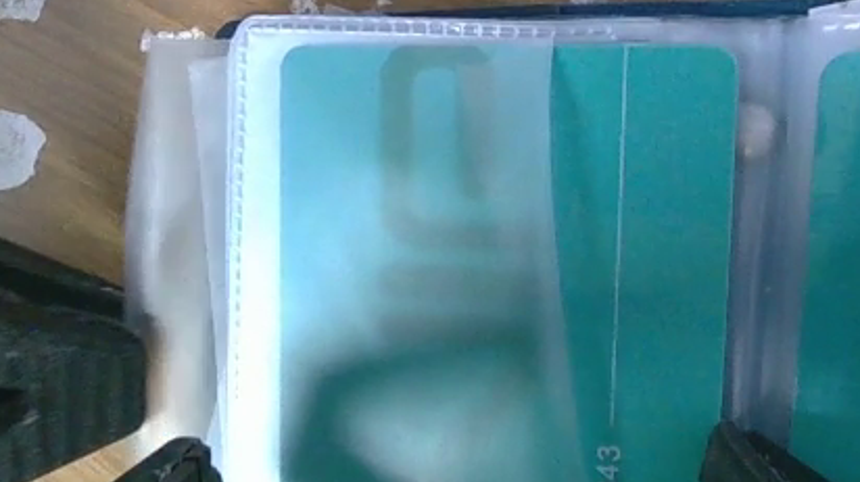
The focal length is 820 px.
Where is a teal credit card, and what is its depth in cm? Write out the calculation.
Position in the image: (508, 218)
Edges: (280, 371), (723, 371)
Span in the image = 723 - 280 = 443 px
Actual span ≈ 5.4 cm
Distance from the camera = focal length × actual span / span in the image = 820 × 5.4 / 443 = 10.0 cm
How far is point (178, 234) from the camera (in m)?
0.125
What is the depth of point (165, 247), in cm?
12.5
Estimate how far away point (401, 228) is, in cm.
9.9
